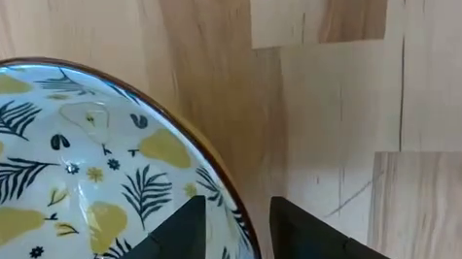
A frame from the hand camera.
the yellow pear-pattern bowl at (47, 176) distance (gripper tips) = 87 millimeters.
